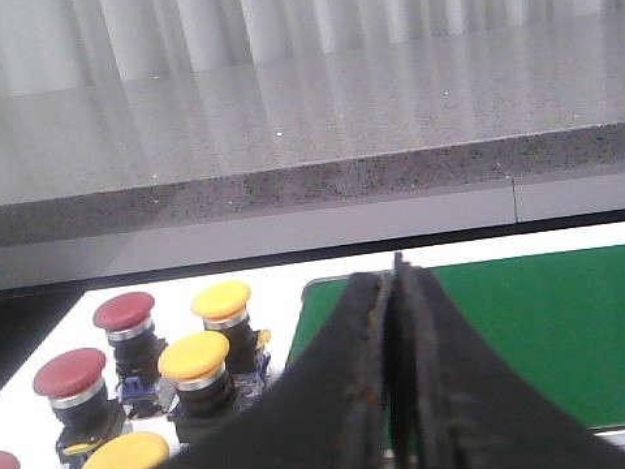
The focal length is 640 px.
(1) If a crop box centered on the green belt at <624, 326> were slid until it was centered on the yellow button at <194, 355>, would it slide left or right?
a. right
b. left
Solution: b.
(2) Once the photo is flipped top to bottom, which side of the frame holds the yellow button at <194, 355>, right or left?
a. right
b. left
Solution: b.
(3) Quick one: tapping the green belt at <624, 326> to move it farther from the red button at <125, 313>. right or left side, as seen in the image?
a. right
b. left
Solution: b.
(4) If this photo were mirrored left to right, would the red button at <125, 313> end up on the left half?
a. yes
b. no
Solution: b.
